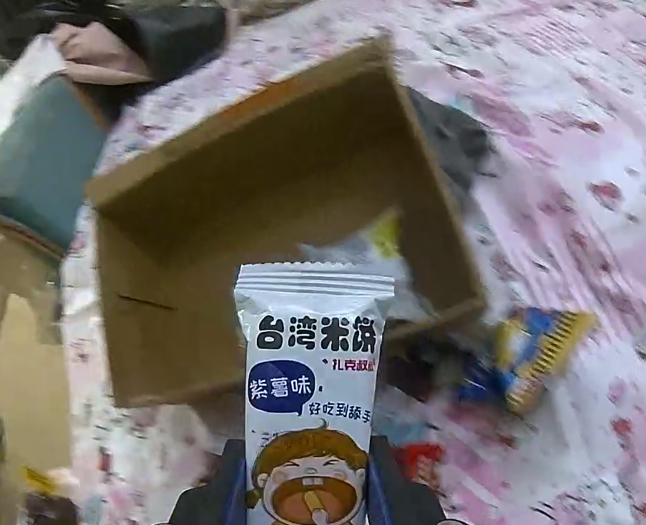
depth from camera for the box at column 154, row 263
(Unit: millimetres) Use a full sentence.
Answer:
Along the camera's viewing axis, the box at column 154, row 263 is 420 millimetres out.
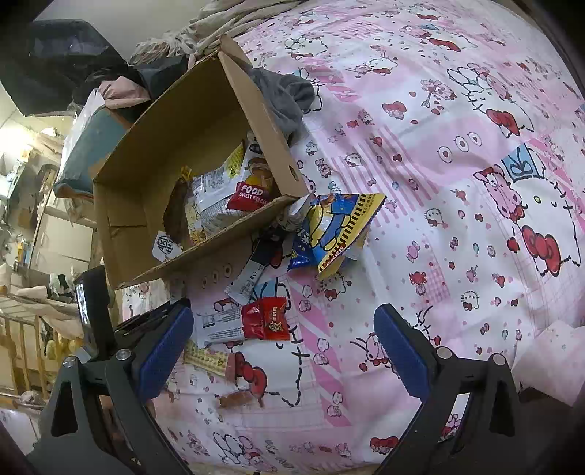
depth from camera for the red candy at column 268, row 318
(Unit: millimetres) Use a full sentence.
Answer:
Along the camera's viewing axis, the red candy at column 268, row 318 is 222 millimetres out.
